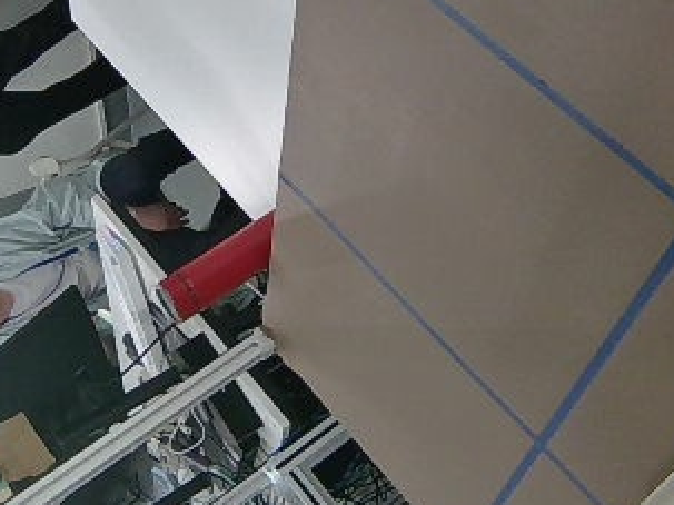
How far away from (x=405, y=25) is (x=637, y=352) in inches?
12.36

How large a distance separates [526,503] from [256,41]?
61.8cm

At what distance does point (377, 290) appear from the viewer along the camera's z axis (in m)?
1.15

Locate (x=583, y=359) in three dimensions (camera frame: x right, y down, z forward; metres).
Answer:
(0.206, 0.088, 0.906)

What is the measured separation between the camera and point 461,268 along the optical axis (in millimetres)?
980

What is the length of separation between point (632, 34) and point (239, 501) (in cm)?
153.5

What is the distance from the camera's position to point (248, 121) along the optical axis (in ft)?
4.66

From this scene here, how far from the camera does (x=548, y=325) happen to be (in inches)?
36.22

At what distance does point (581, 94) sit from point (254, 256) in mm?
741

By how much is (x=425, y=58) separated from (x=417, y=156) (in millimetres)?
116

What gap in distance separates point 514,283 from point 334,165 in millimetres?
239

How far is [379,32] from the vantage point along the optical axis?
0.87 m

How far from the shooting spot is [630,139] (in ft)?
2.34

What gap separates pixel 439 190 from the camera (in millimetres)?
934

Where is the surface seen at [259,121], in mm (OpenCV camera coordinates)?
(-106, -179, 1395)

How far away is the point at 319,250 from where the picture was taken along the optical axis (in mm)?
1206

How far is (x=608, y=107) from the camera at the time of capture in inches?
27.93

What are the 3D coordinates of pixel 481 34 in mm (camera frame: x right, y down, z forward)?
(108, -163, 769)
